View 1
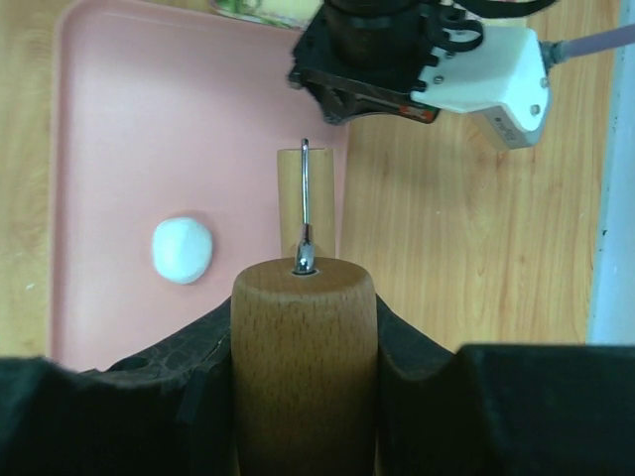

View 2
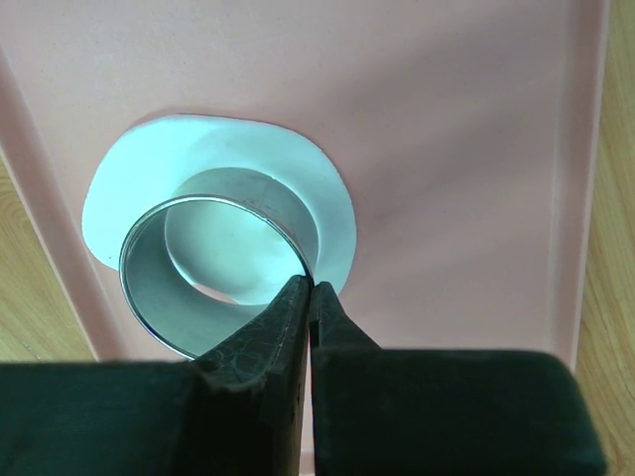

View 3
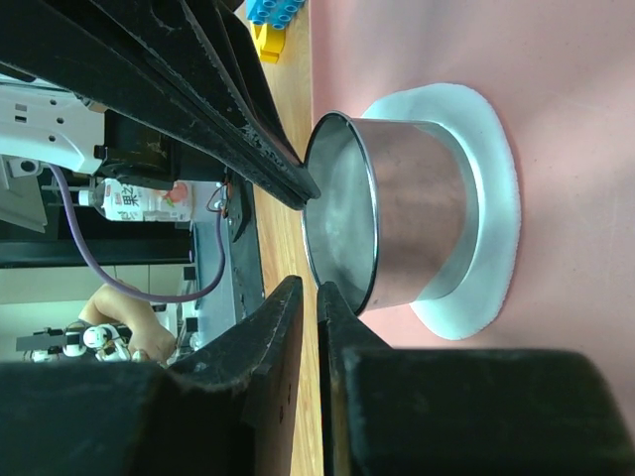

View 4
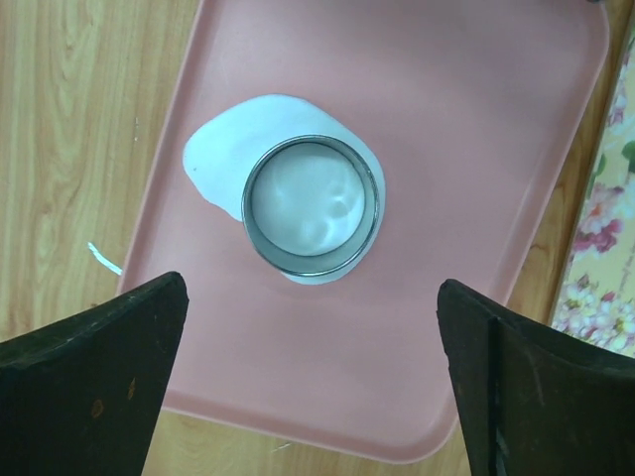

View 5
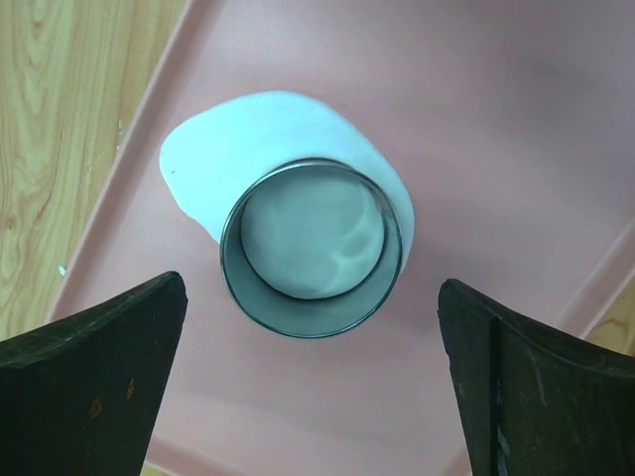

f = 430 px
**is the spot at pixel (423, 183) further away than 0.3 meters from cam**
no

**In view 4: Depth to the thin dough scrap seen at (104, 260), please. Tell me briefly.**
I'd estimate 0.247 meters.

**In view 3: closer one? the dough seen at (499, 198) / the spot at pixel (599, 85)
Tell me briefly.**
That would be the spot at pixel (599, 85).

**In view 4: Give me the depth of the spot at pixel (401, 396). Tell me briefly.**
Depth: 0.278 meters.

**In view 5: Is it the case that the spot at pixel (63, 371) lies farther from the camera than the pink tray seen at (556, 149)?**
no

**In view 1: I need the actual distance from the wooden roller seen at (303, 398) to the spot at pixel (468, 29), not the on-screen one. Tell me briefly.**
roughly 0.240 meters

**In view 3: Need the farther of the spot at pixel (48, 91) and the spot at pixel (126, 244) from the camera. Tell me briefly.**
The spot at pixel (126, 244), it's more distant.

